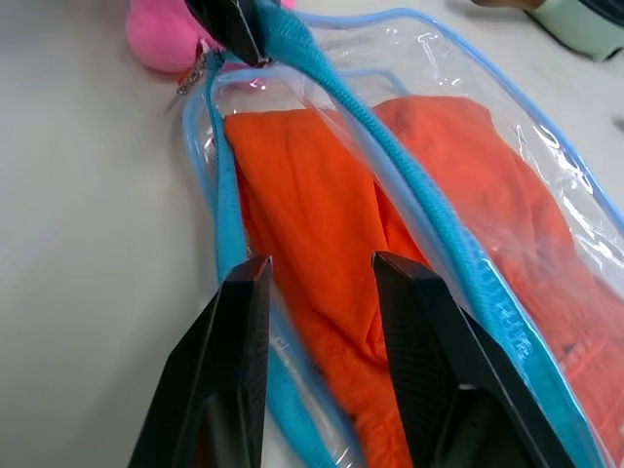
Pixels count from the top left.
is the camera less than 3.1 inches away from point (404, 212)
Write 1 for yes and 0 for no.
0
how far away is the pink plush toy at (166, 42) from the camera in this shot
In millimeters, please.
173 millimeters
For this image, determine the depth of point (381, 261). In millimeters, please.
97 millimeters
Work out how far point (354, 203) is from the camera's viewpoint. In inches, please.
5.7 inches
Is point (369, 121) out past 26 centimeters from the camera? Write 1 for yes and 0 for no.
0
